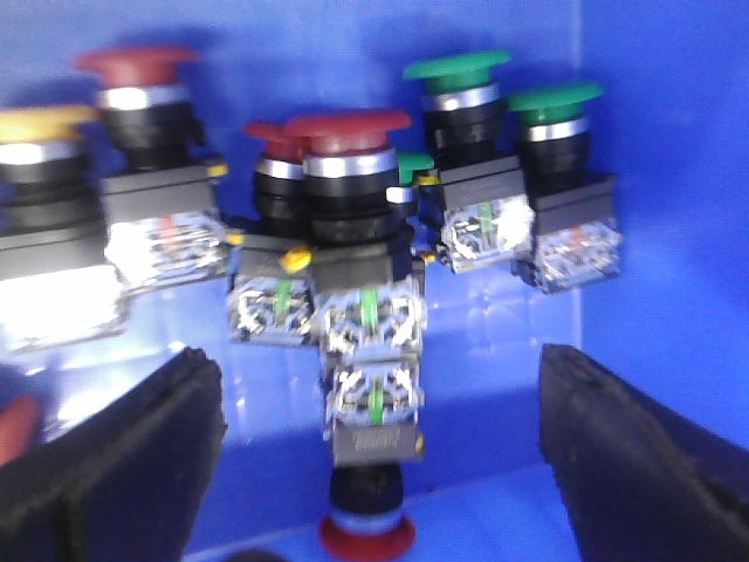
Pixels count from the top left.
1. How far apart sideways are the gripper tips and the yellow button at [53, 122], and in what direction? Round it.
0.09 m to the left.
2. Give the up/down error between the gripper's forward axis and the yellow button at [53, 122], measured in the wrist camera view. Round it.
0.05 m up.
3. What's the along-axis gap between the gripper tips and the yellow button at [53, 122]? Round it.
0.08 m.
